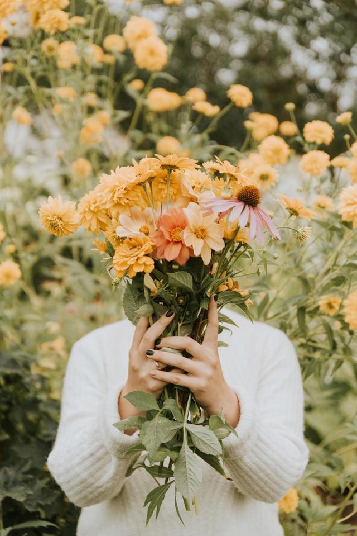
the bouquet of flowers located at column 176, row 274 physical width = 265 mm
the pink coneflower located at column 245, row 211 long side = 107 mm
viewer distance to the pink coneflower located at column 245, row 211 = 1016 mm
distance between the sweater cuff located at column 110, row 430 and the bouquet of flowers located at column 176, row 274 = 331 mm
